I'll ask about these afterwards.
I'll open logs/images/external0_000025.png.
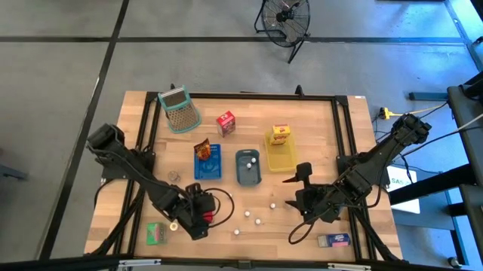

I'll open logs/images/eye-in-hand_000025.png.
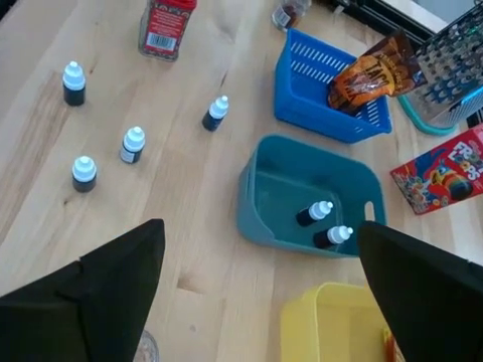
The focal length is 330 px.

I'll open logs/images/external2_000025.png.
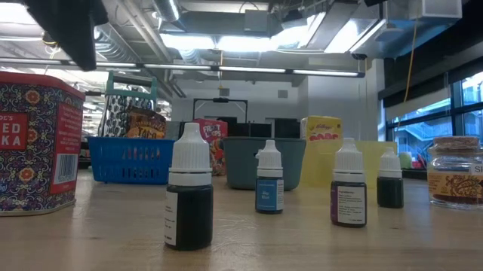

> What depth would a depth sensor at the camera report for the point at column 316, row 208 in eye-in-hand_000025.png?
13.4 inches
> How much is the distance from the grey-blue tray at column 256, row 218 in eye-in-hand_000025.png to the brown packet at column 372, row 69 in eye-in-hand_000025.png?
10.7 inches
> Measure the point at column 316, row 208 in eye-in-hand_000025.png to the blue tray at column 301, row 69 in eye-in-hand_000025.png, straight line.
8.8 inches
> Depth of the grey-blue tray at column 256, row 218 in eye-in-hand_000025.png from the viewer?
11.1 inches
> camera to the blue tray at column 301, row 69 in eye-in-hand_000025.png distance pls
18.2 inches
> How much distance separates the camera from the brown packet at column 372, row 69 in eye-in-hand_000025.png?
16.6 inches
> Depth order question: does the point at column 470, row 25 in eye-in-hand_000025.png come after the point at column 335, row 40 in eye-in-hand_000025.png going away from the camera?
no
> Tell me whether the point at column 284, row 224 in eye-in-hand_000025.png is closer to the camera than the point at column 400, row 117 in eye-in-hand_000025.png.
yes
